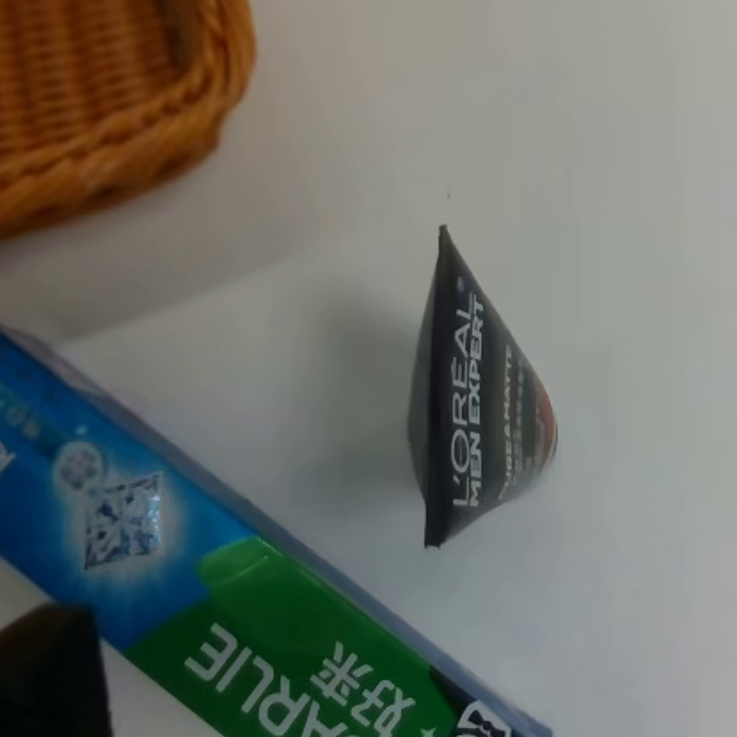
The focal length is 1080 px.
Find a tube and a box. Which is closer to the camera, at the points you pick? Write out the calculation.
Tube: pixel (476, 405), depth ~ 27.8 cm
Box: pixel (251, 670), depth ~ 33.6 cm
Compare the depths: 27.8 < 33.6
Closer to the camera: tube
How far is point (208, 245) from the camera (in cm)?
39.6
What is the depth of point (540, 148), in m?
0.396
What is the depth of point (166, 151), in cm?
31.5
